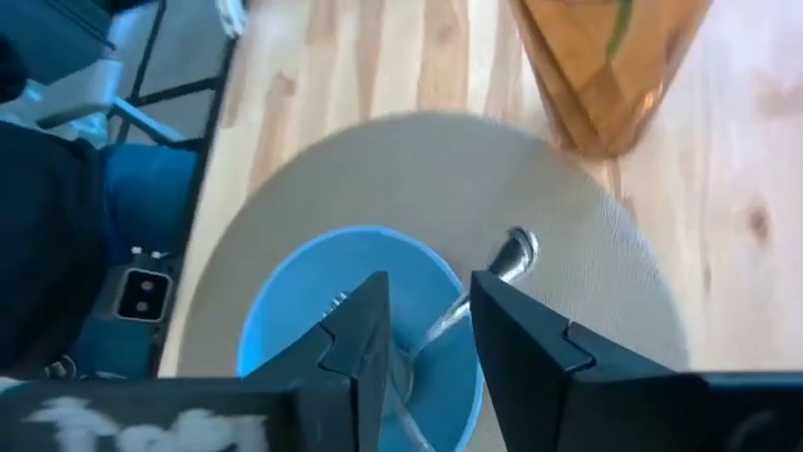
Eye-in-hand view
For alignment with the blue bowl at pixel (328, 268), is a rightward move of the end effector required? True or false? -> false
In the direction the gripper is pointing, how far off is the blue bowl? -> 143 millimetres
